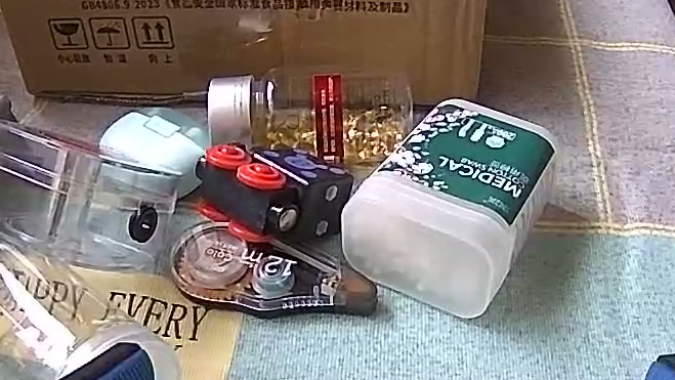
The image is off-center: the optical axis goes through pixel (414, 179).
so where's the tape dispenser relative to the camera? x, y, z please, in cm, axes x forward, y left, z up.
(30.1, 5.2, -3.6)
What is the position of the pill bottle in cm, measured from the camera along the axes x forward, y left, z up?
(33.5, 3.7, 3.2)
